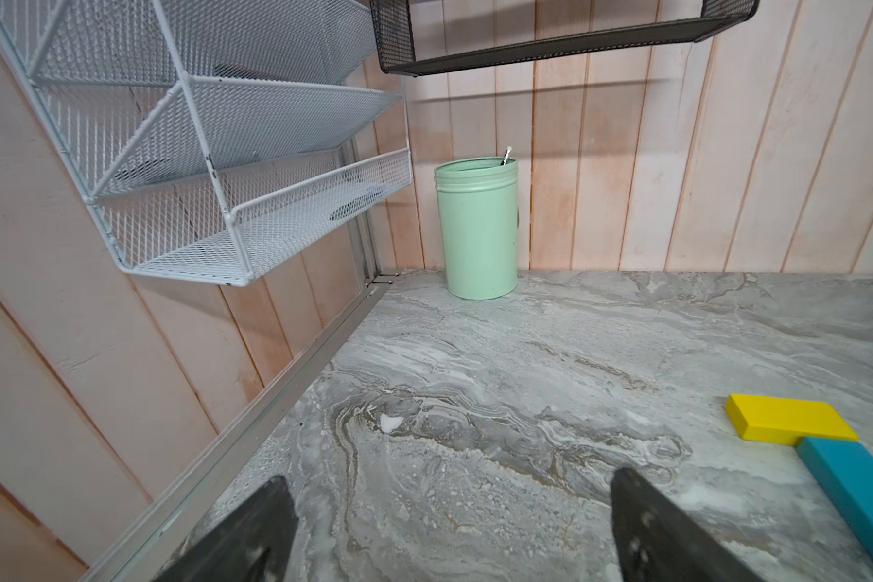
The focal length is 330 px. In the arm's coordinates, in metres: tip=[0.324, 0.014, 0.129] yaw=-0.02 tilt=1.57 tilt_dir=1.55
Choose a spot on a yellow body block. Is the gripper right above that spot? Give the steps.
Yellow body block: pixel (769, 420)
Going straight down, the gripper lands: below the image
Offset right in the image ≈ 0.218 m
Offset up in the image ≈ 0.109 m
Image right, in the arm's axes = (cos(yaw), sin(yaw)) = (cos(-0.02), sin(-0.02)) = (1.000, -0.020)
Image up, in the arm's axes = (-sin(yaw), cos(yaw)) = (0.020, 1.000)
Move = offset right × image right + offset up × image up = 0.218 × (1.000, -0.020) + 0.109 × (0.020, 1.000) = (0.220, 0.105) m
Goal = tip + move = (0.324, 0.014) + (0.220, 0.105) = (0.544, 0.119) m
Distance to move = √(0.220² + 0.105²) = 0.244 m
Lined up (within 0.02 m)? 0.244 ≥ 0.02, so no
